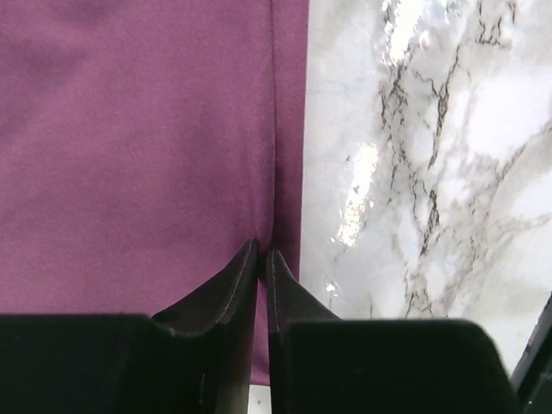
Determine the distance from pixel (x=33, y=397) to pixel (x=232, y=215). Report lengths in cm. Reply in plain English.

The estimated distance from pixel (x=232, y=215) to pixel (x=33, y=397) is 12.1 cm.

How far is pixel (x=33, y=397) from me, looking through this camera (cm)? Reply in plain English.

The camera depth at pixel (x=33, y=397) is 2.9 cm.

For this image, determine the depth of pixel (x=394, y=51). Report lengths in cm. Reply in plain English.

The z-distance from the camera to pixel (x=394, y=51) is 13.8 cm.

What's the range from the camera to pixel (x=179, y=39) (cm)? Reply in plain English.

In this image, the depth of pixel (x=179, y=39) is roughly 13.0 cm.

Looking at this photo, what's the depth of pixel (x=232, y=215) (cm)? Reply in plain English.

Pixel (x=232, y=215) has a depth from the camera of 14.9 cm.

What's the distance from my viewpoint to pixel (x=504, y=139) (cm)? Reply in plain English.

Measured from the camera, pixel (x=504, y=139) is 14.6 cm away.

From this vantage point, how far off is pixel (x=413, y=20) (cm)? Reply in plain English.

In camera coordinates, pixel (x=413, y=20) has a depth of 13.5 cm.

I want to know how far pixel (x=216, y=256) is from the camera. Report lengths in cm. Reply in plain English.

The z-distance from the camera to pixel (x=216, y=256) is 15.3 cm.

